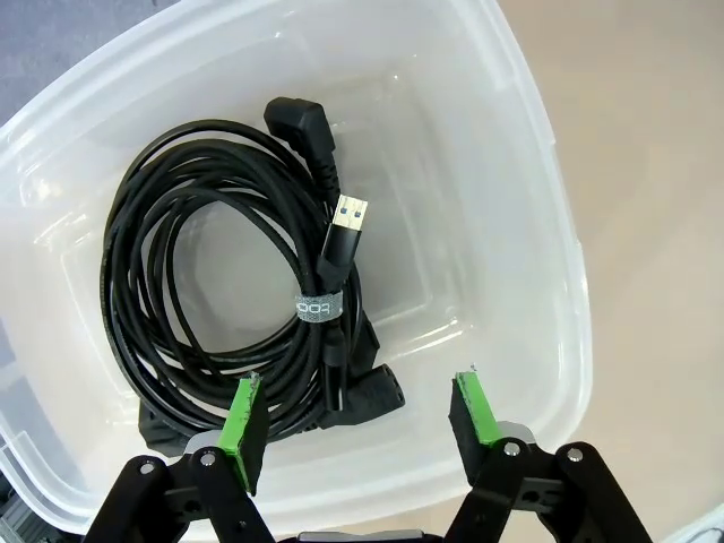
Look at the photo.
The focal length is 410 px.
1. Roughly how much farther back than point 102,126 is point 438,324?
The gap is 2.9 in.
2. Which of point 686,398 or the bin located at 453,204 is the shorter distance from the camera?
The bin located at 453,204, by the look of it.
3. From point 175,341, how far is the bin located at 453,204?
approx 7.0 in
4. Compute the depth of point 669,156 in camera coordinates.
Approximately 8.7 in.
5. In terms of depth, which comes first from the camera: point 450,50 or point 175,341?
Point 450,50 is closer.
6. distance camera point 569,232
Maybe 4.9 in.
